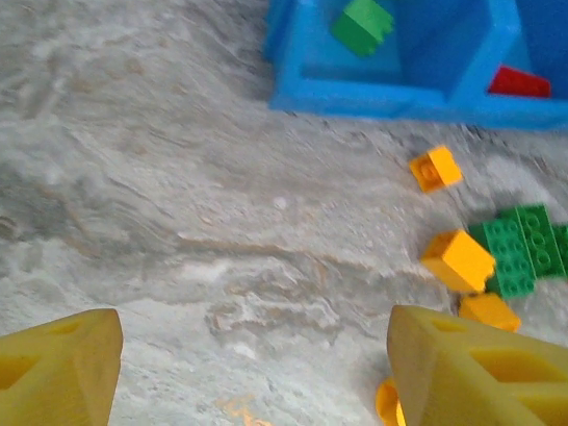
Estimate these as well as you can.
- the green lego at (363, 24) width estimate: 4 cm
- distance camera to the blue bin at (456, 6): 32 cm
- point-to-point distance the yellow brick at (456, 258)–the green lego at (363, 24): 21 cm
